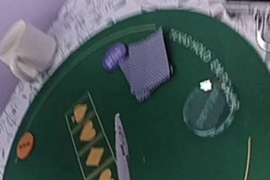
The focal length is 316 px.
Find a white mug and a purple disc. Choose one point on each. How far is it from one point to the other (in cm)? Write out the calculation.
White mug: pixel (27, 49), depth ≈ 58.2 cm
Purple disc: pixel (114, 55), depth ≈ 48.3 cm
Difference across the image ≈ 17.7 cm
Depth difference = 58.2 - 48.3 = 9.9 cm
Distance = √(difference across the image² + depth difference²) = √(17.7² + 9.9²) = 20.3 cm
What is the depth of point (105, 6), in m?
0.587
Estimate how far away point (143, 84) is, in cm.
40.9
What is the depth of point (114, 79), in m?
0.464
